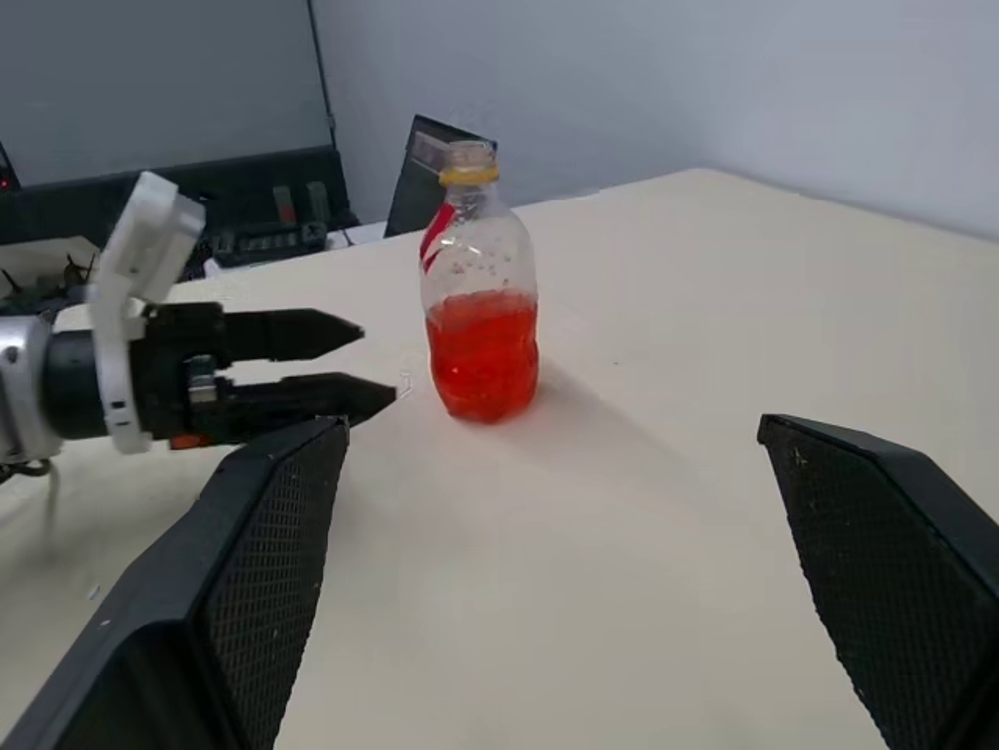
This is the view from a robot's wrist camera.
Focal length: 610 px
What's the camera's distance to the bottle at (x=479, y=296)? About 34.7 cm
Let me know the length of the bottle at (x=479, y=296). About 16.7 cm
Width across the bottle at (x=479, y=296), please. About 6.6 cm
